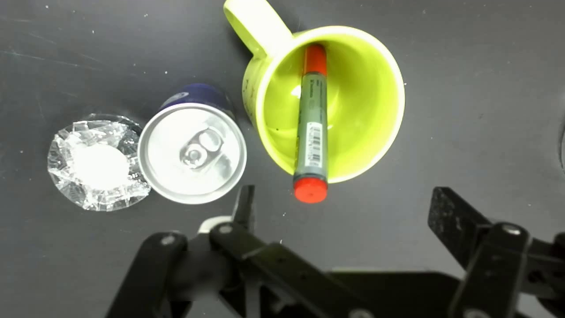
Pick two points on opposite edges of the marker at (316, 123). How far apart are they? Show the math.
Real span ≈ 1.6 cm
Endpoints: (298, 123), (327, 123)
Span in the image = 327 - 298 = 29 px
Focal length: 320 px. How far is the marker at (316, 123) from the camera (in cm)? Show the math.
Distance from the camera = focal length × real span / span in the image = 320 × 1.6 / 29 = 17.7 cm
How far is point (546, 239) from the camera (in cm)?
39.0
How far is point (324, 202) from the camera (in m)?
0.309
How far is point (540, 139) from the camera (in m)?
0.340
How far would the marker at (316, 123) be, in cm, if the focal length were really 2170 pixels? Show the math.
Distance from the camera = focal length × real span / span in the image = 2170 × 1.6 / 29 = 119.7 cm
